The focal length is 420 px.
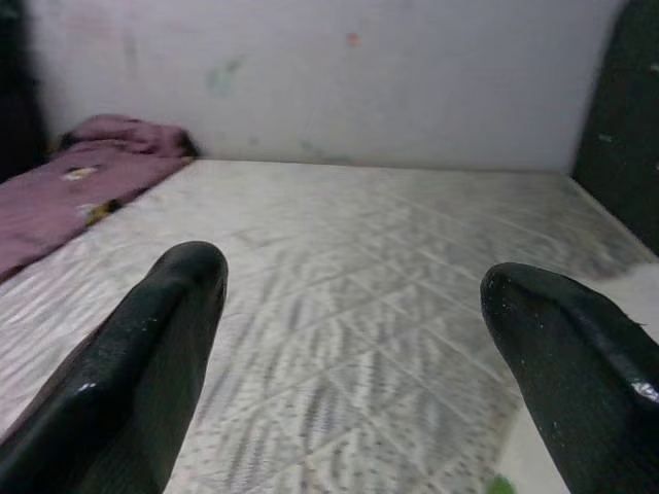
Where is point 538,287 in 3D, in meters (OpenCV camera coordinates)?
(0.039, 0.008, 0.080)

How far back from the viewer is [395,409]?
546 millimetres

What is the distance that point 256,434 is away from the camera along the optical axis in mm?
513

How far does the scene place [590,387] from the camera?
0.216 feet

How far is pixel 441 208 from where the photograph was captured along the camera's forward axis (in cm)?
110.2

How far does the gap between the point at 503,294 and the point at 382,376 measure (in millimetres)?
536

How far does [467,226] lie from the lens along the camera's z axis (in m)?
1.006

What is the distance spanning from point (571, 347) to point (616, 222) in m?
1.147

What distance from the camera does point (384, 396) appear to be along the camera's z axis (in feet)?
1.853

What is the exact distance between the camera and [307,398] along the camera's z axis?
0.560 metres

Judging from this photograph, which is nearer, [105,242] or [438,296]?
[438,296]

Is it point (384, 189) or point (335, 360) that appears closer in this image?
point (335, 360)

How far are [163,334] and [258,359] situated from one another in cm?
58.3

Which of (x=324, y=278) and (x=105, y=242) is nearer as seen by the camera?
(x=324, y=278)

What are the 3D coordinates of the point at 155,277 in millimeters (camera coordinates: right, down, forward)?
(-34, 6, 80)

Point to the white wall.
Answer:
(309, 73)

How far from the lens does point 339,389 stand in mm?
575

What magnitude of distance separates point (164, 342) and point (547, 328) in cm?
6.6

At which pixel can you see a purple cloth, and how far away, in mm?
[73, 180], 1213 mm
